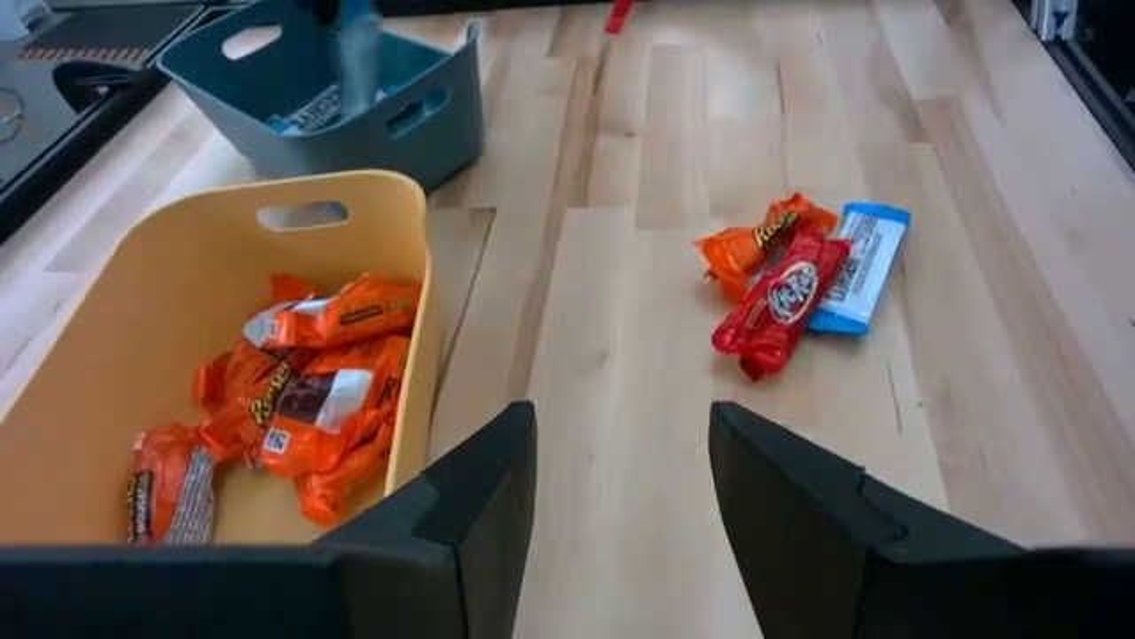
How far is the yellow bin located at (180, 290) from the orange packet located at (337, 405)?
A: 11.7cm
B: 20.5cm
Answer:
A
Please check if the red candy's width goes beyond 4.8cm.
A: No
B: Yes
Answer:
A
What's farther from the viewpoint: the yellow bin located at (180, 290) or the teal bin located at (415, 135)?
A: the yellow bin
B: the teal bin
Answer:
B
